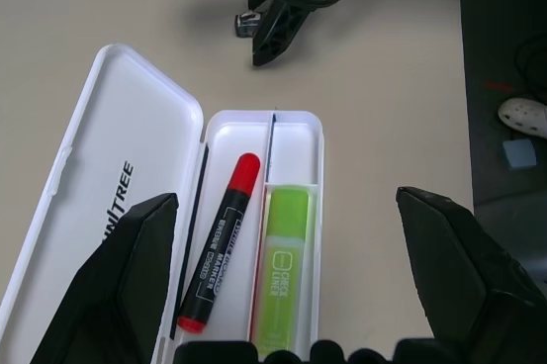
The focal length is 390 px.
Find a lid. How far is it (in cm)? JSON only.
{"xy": [91, 199], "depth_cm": 21.3}
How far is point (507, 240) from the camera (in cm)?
38.8
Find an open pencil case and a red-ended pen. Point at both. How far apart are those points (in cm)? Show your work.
Open pencil case: at (313, 122), depth ≈ 29.1 cm
Red-ended pen: at (220, 242), depth ≈ 24.6 cm
Difference in the image plane ≈ 10.6 cm
Depth difference = 29.1 − 24.6 = 4.5 cm
Distance = √(difference in the image plane² + depth difference²) = √(10.6² + 4.5²) = 11.5 cm
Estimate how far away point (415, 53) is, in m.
0.328
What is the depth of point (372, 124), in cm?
29.8
